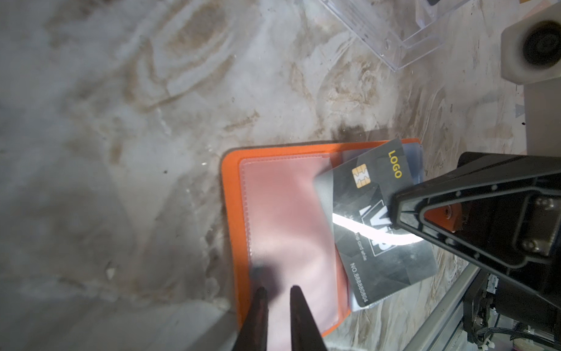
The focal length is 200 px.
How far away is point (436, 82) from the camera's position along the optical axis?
0.690ft

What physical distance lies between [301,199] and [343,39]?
3.82 inches

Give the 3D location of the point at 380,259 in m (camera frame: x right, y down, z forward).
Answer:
(0.060, 0.048, 0.123)

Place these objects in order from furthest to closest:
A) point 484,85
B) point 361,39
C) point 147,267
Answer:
point 484,85 → point 361,39 → point 147,267

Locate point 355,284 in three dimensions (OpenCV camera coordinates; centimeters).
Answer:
(4.5, 6.2, 12.3)

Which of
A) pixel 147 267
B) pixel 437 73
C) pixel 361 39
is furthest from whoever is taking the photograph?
pixel 437 73

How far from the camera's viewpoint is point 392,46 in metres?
0.16

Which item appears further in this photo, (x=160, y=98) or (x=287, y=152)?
(x=287, y=152)

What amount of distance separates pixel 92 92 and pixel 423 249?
0.566 feet

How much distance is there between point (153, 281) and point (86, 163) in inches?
1.70

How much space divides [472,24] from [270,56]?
319 millimetres

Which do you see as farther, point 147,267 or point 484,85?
point 484,85

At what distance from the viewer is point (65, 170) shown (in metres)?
0.06

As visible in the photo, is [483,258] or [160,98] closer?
[160,98]

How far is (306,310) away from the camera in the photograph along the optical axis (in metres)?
0.08

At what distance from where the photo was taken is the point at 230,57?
8.9cm

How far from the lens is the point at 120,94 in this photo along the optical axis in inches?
2.67

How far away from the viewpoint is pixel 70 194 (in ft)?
0.20

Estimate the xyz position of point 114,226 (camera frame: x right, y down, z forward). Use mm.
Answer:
(-55, 16, 67)

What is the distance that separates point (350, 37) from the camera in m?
0.13

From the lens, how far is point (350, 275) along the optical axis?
0.12 meters

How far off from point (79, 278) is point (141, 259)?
0.02 m

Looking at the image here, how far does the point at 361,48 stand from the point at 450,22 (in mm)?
169
